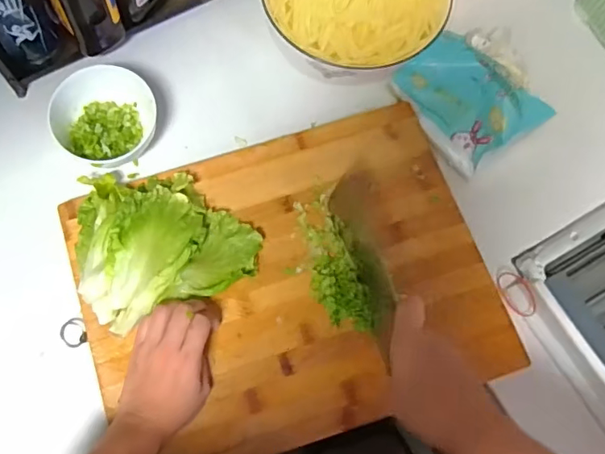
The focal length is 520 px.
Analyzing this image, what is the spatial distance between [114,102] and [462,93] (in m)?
0.386

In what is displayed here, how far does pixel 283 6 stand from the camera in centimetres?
54.9

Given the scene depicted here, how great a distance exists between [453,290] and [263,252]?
19.6 cm

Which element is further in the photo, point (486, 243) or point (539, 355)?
point (486, 243)

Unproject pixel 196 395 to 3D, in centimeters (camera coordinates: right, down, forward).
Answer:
(-9.9, 15.5, 47.9)

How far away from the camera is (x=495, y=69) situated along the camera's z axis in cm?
58.2

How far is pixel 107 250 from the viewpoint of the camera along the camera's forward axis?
0.486m

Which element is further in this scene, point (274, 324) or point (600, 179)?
point (600, 179)

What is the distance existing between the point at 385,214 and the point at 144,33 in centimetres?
34.5

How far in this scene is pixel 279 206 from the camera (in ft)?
1.872

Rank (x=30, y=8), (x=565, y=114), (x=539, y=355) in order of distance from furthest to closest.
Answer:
(x=565, y=114) > (x=539, y=355) > (x=30, y=8)

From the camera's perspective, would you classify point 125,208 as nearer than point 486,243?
Yes

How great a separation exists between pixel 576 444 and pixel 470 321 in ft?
0.537

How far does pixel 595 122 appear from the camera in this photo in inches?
29.66

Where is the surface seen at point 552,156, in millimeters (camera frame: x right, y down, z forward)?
(332, -97, 780)

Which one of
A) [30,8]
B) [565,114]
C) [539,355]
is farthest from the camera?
[565,114]

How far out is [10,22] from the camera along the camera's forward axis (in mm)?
489

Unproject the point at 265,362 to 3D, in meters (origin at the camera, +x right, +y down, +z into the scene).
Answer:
(-0.040, 0.135, 0.530)

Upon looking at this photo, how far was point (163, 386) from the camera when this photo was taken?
0.465 m

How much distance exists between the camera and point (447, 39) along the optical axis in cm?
60.5

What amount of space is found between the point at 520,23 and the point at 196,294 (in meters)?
0.551

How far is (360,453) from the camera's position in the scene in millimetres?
915

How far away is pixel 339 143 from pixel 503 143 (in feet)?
0.533
